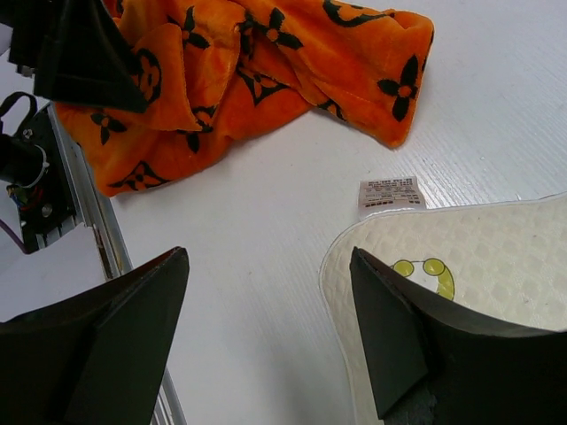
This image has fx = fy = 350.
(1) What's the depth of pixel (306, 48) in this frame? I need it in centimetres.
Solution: about 32.5 centimetres
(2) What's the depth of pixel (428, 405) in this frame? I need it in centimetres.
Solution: about 7.3 centimetres
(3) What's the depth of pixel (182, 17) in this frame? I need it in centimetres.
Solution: about 33.6 centimetres
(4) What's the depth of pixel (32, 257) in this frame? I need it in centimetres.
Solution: about 48.8 centimetres
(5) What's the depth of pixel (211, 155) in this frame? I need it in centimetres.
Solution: about 39.1 centimetres
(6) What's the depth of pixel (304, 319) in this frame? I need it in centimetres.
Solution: about 33.3 centimetres
